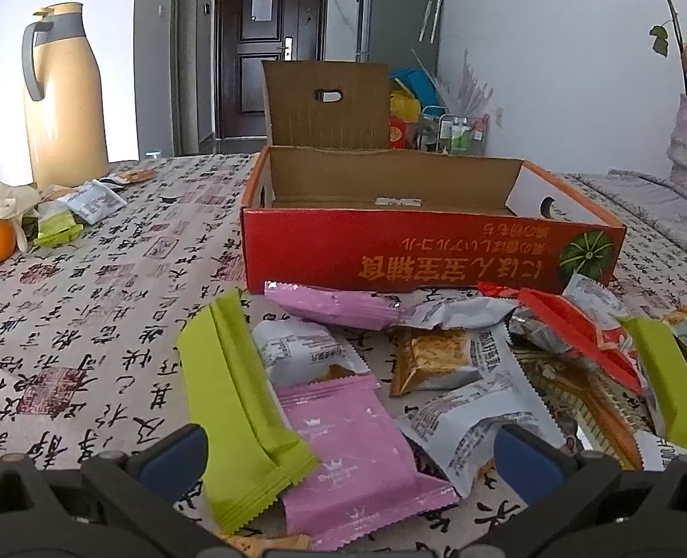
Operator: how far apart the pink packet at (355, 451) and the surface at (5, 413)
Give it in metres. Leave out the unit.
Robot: 0.217
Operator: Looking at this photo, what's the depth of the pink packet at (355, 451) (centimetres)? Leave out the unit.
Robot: 18.8
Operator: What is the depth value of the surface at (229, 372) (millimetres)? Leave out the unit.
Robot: 205
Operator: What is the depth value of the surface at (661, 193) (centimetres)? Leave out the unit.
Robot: 71.8
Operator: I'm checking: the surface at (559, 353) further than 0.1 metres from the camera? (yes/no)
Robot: yes
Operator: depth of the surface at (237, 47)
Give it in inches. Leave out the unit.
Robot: 168.2
